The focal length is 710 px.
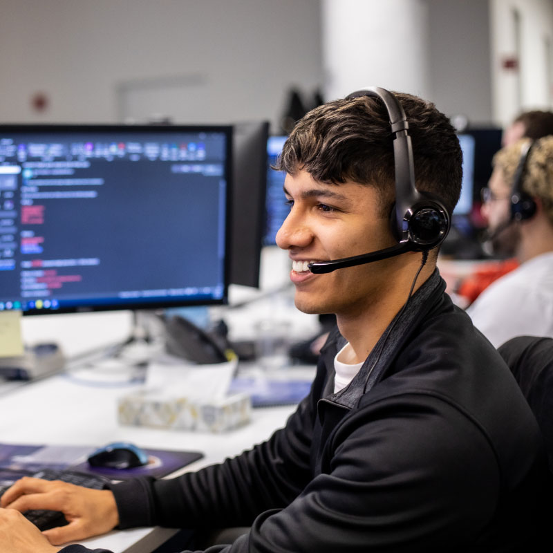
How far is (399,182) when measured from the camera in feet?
2.58

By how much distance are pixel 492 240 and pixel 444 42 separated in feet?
13.0

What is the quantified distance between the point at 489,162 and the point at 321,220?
3.03m

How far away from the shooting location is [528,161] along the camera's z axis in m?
1.80

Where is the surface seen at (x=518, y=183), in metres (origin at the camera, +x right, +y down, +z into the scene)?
(0.61, -0.23, 1.78)

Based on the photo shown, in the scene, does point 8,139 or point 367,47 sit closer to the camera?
point 8,139

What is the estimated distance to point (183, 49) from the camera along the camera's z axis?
679 cm

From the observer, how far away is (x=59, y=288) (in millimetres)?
1376

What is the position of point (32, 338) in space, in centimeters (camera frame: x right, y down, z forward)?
(-69, 17, 199)

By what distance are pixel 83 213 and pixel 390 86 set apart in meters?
2.82

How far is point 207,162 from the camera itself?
1.45m

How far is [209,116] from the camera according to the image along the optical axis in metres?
6.78

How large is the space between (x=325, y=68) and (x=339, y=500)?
12.1ft

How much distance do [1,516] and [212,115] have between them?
20.3ft

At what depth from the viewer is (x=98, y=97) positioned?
721 centimetres

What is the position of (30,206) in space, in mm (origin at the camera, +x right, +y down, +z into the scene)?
(-464, -132, 1337)

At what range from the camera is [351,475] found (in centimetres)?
68

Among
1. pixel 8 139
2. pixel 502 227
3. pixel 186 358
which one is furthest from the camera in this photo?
pixel 502 227

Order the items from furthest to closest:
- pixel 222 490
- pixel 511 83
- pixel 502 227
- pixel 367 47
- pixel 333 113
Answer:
1. pixel 511 83
2. pixel 367 47
3. pixel 502 227
4. pixel 222 490
5. pixel 333 113

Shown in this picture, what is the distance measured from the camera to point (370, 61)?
380cm

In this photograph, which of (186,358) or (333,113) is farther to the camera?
(186,358)

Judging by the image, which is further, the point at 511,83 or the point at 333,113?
the point at 511,83

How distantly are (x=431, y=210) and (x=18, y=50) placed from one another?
7.08 m
